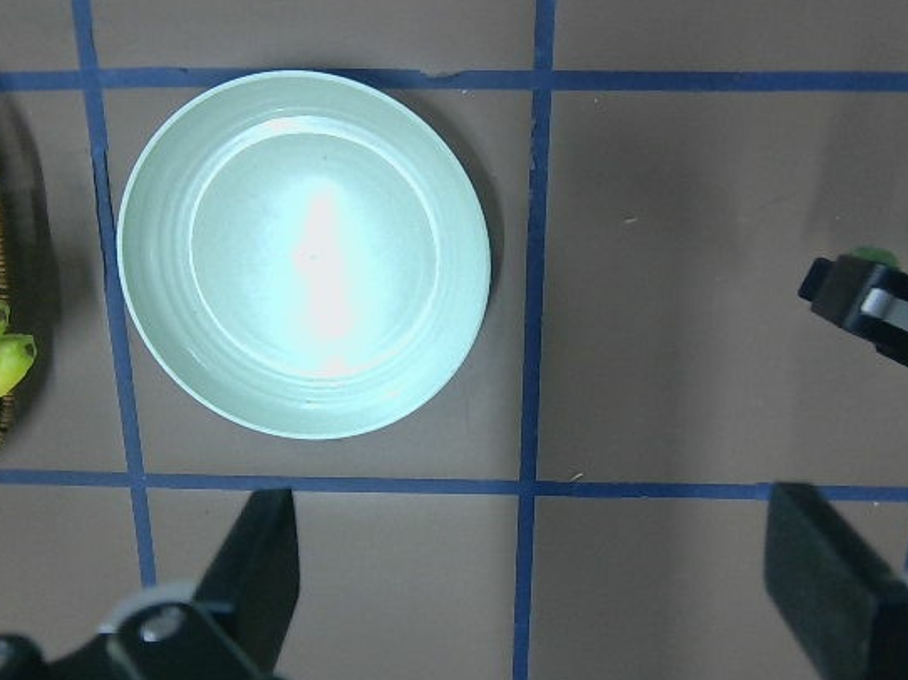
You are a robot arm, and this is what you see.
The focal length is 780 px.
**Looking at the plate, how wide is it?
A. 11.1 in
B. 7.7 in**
B

